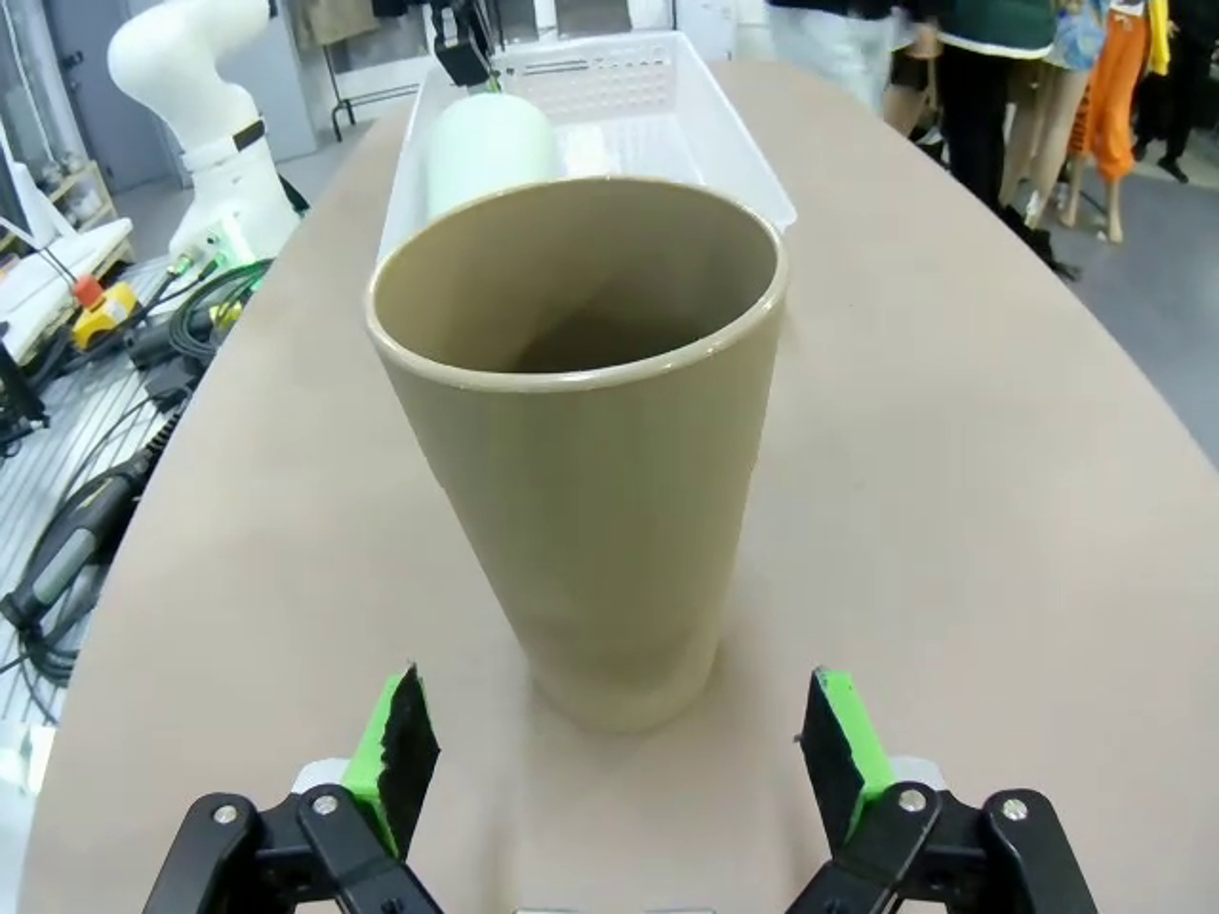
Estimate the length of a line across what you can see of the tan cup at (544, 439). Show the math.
Real size ≈ 7.2 cm
Opposite edges: (406, 415), (749, 475)
Apparent size = √((749 − 406)² + (475 − 415)²) = 348 px
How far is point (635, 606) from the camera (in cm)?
15.7
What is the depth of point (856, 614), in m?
0.25
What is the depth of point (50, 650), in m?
0.42
